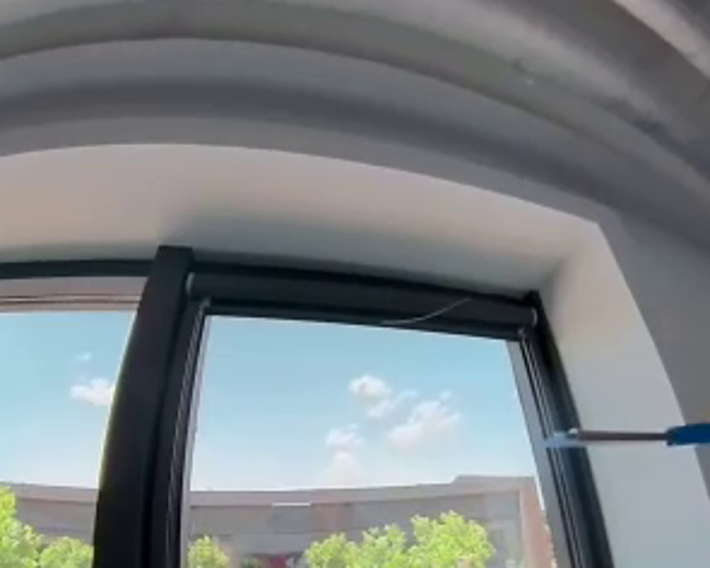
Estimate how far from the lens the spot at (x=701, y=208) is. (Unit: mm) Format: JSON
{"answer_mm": 905}
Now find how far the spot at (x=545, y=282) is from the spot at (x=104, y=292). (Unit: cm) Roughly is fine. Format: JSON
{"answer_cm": 107}
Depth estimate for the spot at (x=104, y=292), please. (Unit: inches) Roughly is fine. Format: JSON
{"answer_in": 31}
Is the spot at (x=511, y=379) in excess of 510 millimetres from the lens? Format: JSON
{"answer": true}
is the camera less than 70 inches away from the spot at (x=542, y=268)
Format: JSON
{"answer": true}
